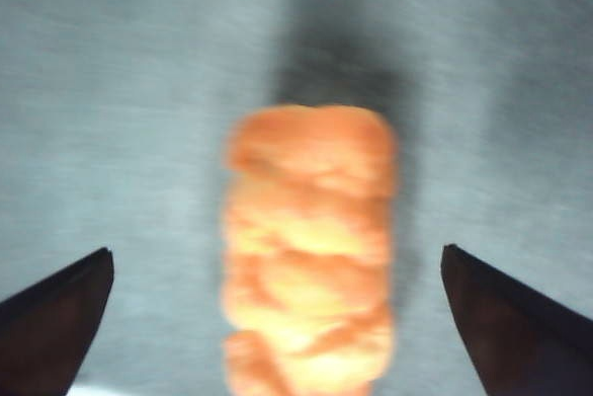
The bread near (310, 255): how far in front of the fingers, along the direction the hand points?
9 millimeters

